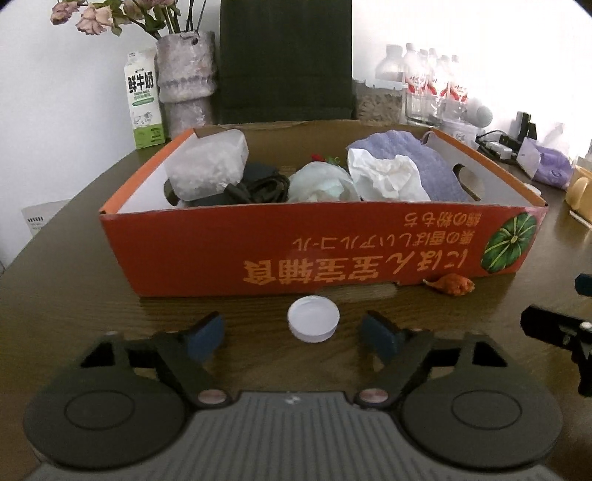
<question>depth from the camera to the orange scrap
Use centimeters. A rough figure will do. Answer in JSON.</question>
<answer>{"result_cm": 18}</answer>
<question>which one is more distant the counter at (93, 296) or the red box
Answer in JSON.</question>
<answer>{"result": "counter"}</answer>
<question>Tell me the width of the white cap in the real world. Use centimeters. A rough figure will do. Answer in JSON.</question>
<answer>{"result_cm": 3}</answer>
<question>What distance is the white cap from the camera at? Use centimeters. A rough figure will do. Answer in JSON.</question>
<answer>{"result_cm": 16}</answer>
